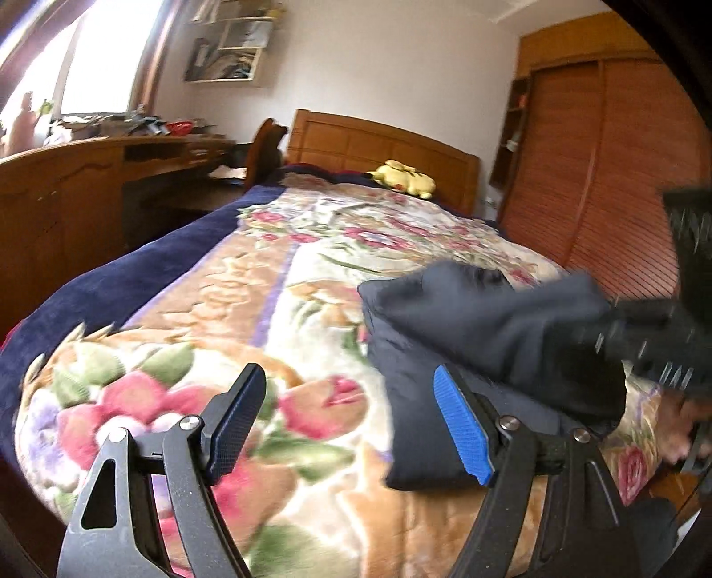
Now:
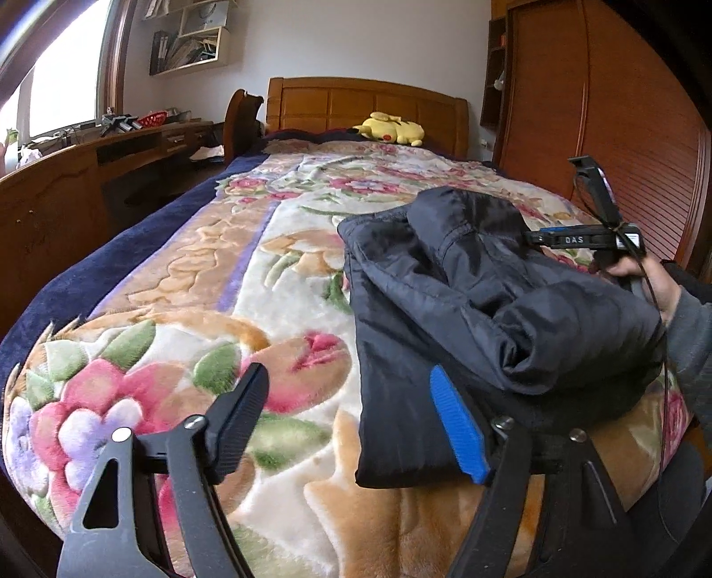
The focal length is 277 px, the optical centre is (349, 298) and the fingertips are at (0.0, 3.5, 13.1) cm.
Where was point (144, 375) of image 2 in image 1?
[189, 394]
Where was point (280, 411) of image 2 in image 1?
[314, 438]
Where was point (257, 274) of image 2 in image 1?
[285, 316]
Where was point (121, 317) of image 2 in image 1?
[158, 334]
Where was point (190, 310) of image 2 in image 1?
[227, 341]
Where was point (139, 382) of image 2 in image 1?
[185, 400]
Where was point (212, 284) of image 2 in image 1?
[245, 319]
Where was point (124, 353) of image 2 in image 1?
[166, 371]
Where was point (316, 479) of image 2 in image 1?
[346, 489]
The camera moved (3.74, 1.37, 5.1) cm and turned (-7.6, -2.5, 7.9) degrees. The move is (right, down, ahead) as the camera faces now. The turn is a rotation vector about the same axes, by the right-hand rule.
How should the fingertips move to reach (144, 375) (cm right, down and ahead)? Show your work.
In image 1: (189, 394)
Lens distortion: too large to triangulate
Depth by eye ~ 15.7 cm
Right of the camera ~ -15.1 cm
Down from the camera ~ 5.7 cm
From the fingertips = (right, down, depth) - fingertips = (-15.1, 5.7, 15.7) - (0.0, 3.5, 13.1) = (-15.1, 2.2, 2.6) cm
Would the fingertips close on that exact spot? no
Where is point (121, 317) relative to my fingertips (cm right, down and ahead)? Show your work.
In image 1: (158, 334)
Lens distortion: too large to triangulate
Depth by eye ~ 20.2 cm
Right of the camera ~ -22.4 cm
Down from the camera ~ 1.8 cm
From the fingertips = (right, down, depth) - fingertips = (-22.4, 1.8, 20.2) - (0.0, 3.5, 13.1) = (-22.4, -1.7, 7.1) cm
Would the fingertips close on that exact spot? no
